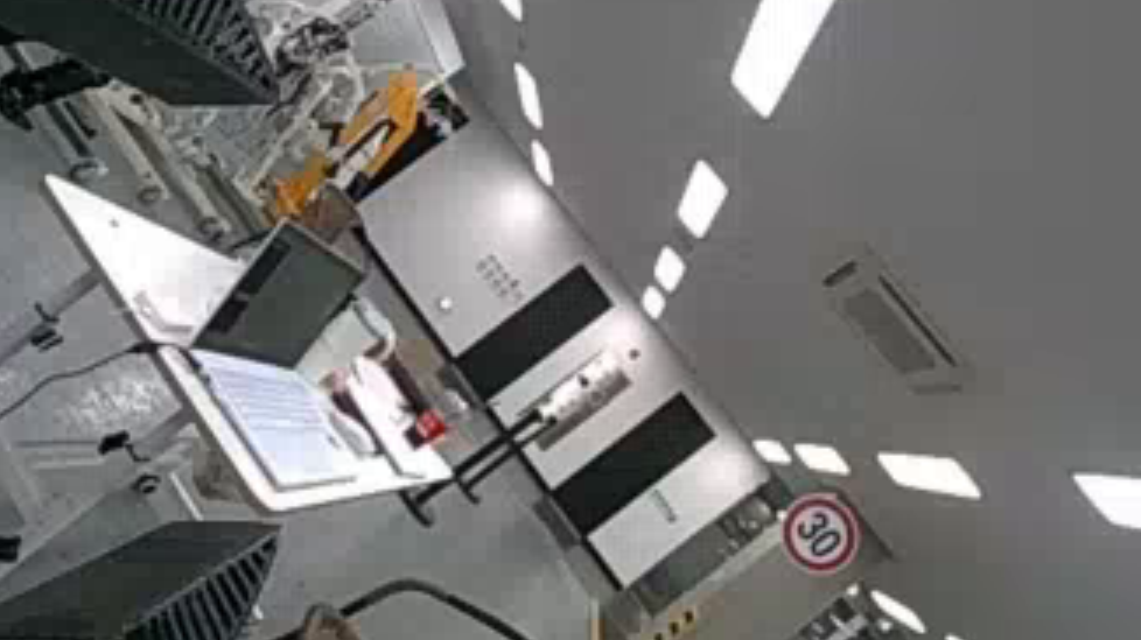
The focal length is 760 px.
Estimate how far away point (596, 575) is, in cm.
944.8
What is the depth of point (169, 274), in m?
1.230
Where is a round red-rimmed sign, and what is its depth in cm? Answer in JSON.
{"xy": [824, 529], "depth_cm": 456.0}
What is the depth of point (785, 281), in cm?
519.5
